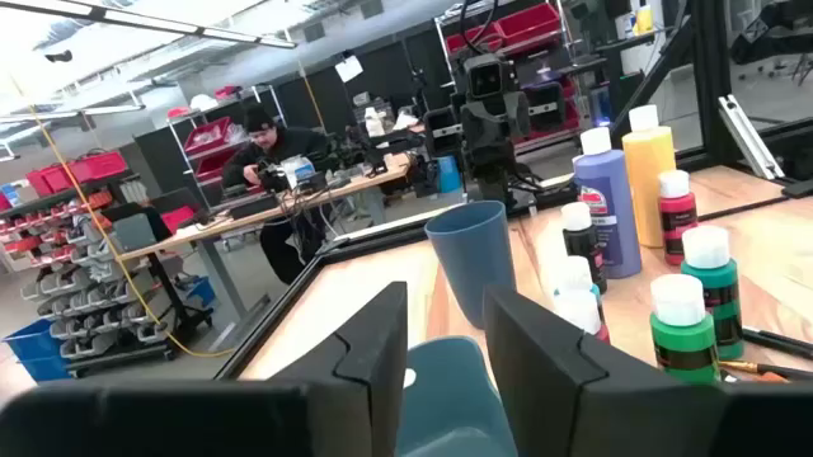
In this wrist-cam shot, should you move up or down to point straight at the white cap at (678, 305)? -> down
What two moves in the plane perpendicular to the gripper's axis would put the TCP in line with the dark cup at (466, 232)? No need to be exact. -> 4 cm right, 8 cm down
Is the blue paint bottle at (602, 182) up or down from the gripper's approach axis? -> down
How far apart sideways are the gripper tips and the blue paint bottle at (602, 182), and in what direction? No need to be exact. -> 19 cm right
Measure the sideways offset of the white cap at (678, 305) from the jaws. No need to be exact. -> 15 cm right
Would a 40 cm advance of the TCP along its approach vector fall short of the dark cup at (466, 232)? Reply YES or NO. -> NO
